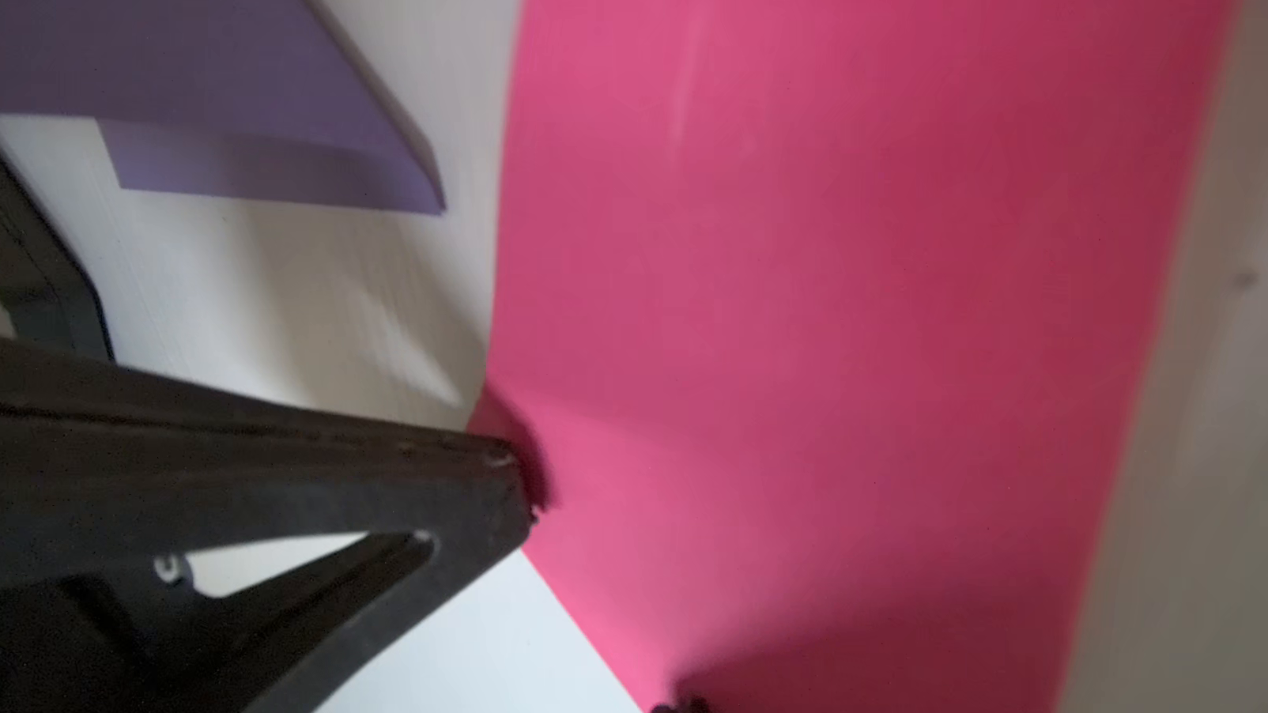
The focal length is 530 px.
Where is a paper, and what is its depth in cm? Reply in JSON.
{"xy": [850, 299], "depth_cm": 5.5}
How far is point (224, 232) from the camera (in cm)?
12.2
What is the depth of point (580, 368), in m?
0.080
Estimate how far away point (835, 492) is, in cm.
6.5
